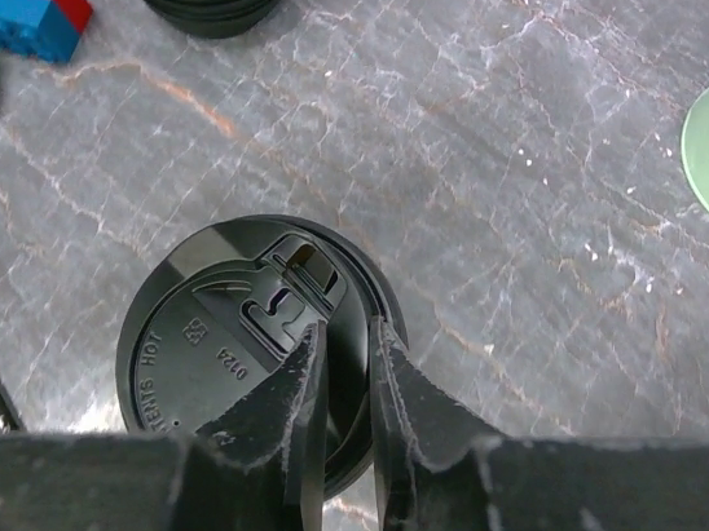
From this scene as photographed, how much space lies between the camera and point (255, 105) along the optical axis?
31.3 centimetres

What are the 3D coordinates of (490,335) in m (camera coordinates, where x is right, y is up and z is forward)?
(0.069, -0.035, 0.282)

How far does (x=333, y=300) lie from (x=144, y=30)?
25.2cm

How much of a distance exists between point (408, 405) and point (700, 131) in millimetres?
279

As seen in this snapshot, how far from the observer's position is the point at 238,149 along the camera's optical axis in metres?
0.307

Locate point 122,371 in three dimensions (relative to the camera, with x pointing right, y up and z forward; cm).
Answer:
(-6.8, -3.1, 16.4)

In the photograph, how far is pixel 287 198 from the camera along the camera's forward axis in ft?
0.984

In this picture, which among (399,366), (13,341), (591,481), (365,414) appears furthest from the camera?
(13,341)

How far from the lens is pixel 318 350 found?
0.398 ft

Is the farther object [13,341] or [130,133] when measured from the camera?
[130,133]

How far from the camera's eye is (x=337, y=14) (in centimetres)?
32.7

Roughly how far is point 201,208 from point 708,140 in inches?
10.43

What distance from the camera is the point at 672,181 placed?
30.1 cm

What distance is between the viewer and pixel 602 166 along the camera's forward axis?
0.303 meters

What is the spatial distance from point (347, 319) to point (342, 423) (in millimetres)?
28

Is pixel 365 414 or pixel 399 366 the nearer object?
pixel 399 366

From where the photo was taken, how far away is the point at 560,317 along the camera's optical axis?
28.4 cm

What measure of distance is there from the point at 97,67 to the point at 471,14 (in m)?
0.218

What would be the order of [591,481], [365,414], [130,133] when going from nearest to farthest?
1. [591,481]
2. [365,414]
3. [130,133]

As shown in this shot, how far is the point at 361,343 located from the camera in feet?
0.500

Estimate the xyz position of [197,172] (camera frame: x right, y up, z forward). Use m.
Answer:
(-0.085, 0.050, 0.304)

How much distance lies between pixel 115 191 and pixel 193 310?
0.555 ft

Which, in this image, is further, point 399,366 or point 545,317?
point 545,317
